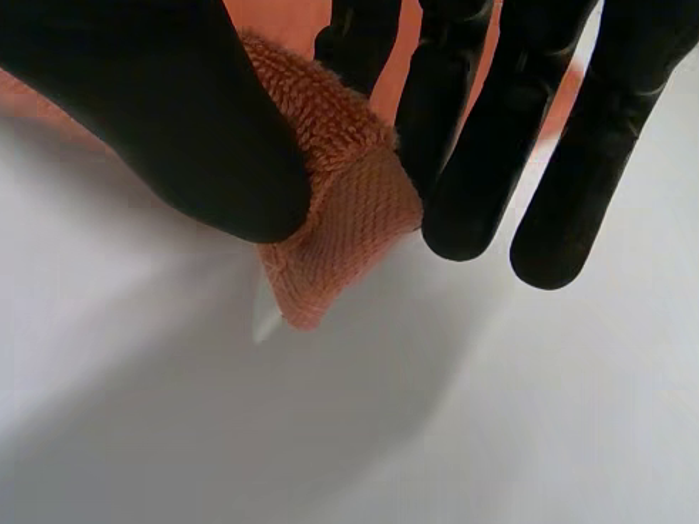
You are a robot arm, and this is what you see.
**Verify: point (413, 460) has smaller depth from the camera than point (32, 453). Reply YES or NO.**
NO

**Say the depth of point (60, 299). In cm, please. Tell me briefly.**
Roughly 16.9 centimetres from the viewpoint.

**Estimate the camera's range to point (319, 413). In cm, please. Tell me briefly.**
Estimated at 18.5 centimetres.

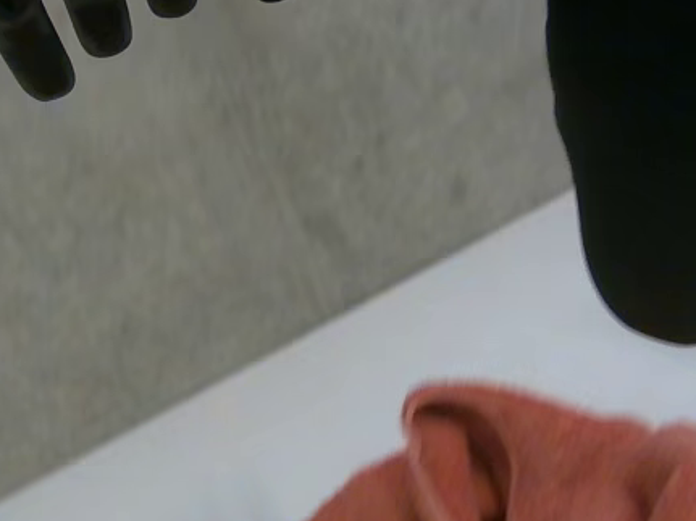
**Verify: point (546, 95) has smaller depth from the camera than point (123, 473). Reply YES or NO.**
NO

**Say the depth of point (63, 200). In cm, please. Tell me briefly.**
Roughly 58.7 centimetres from the viewpoint.

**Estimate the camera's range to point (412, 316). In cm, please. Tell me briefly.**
Estimated at 66.5 centimetres.

